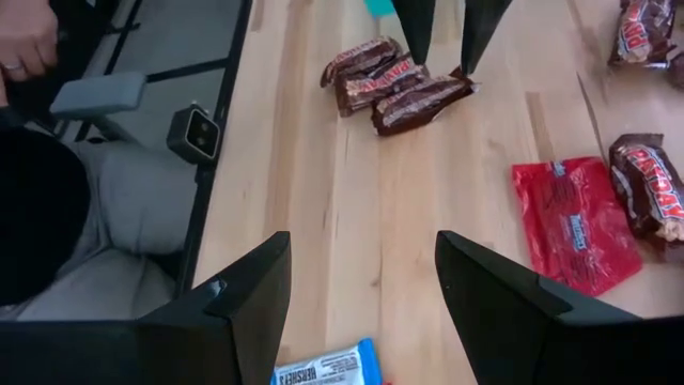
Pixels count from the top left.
Prompt: What distance along the pointing axis separates the jaws from the red crinkly packet (millimeters)?
Response: 118 mm

Prompt: What distance along the pointing axis separates the jaws from the dark brown candy wrapper at <369, 55> (millimeters)?
Response: 286 mm

Prompt: On which side, left or right, of the fingers is the red crinkly packet?
Response: Right

